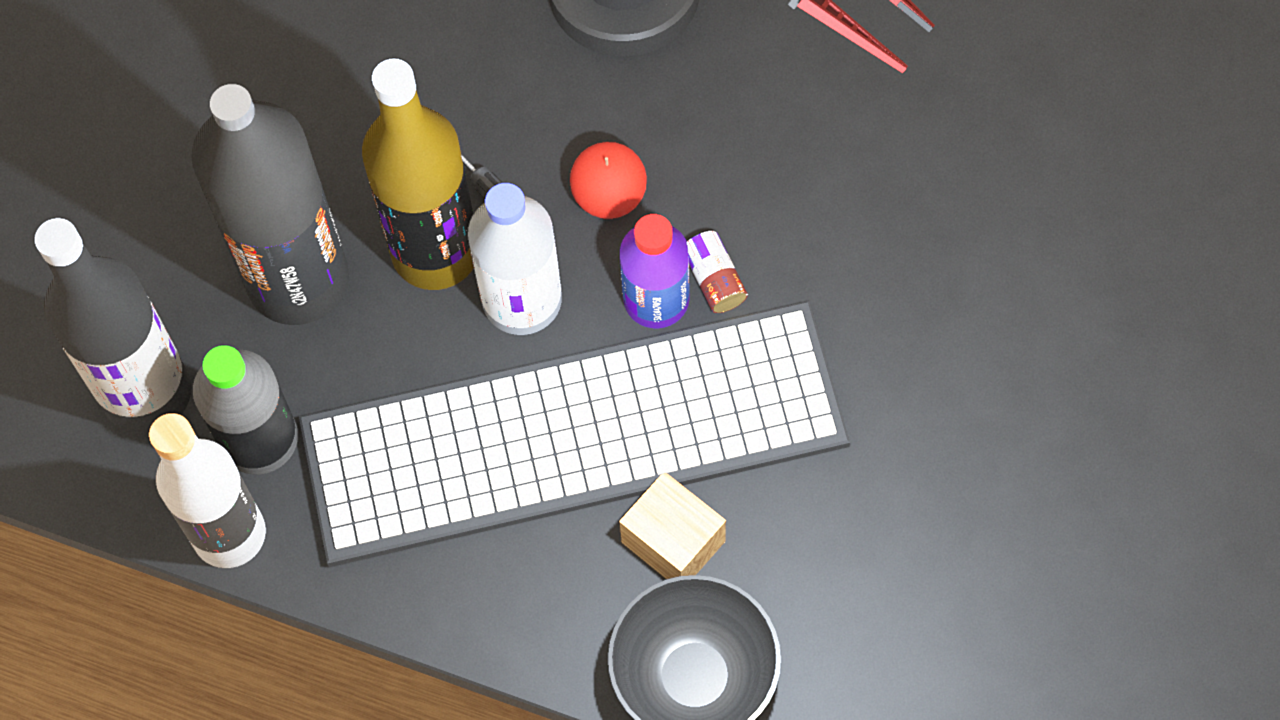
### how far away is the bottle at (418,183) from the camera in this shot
That's 1.86 metres.

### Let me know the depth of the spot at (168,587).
Close to 2.59 metres.

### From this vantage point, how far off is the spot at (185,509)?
Approximately 1.81 metres.

